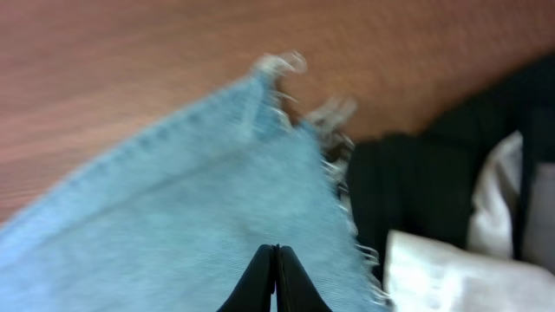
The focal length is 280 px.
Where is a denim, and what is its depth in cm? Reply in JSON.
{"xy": [137, 239], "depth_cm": 19.3}
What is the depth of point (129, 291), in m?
0.191
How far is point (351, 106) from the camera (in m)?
0.155
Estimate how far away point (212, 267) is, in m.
0.173
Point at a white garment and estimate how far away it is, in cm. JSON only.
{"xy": [498, 185], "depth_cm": 11.9}
